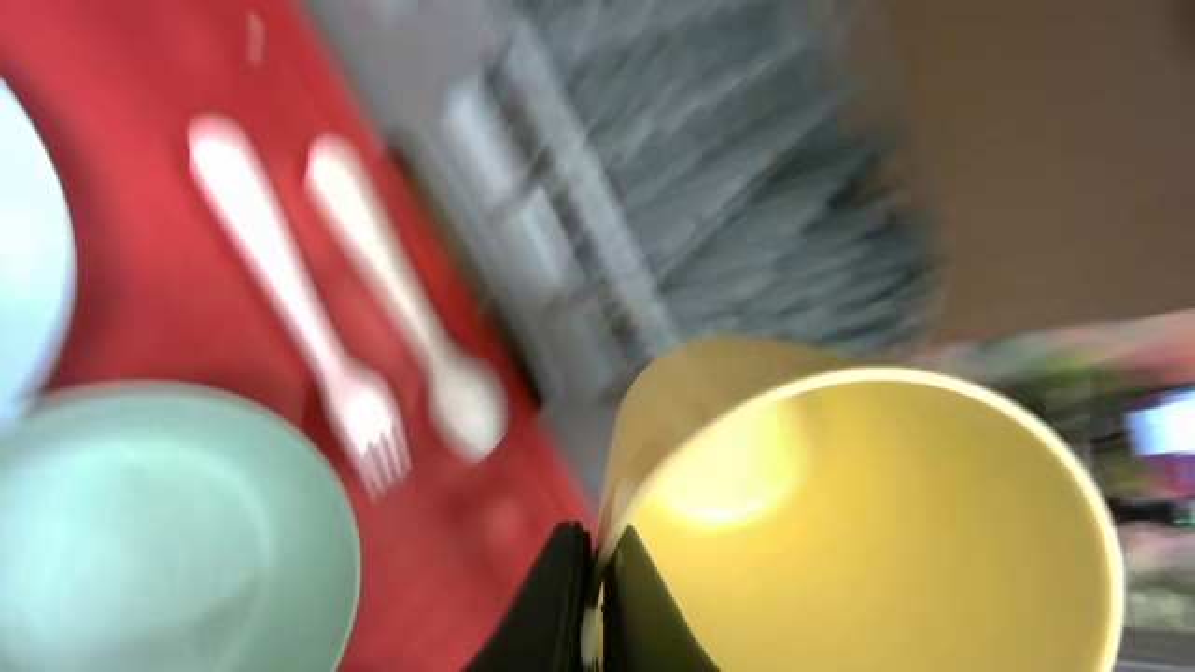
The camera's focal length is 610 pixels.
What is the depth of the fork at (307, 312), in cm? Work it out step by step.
Physical size ≈ 16.2 cm
Edges: (200, 118), (399, 479)
Apparent size = √((399 - 200)² + (479 - 118)²) = 412 px
Depth = focal length × physical size / apparent size = 610 × 16.2 / 412 = 24.0 cm
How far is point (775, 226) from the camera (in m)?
0.469
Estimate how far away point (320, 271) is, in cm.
25.0
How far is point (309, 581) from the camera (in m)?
0.204
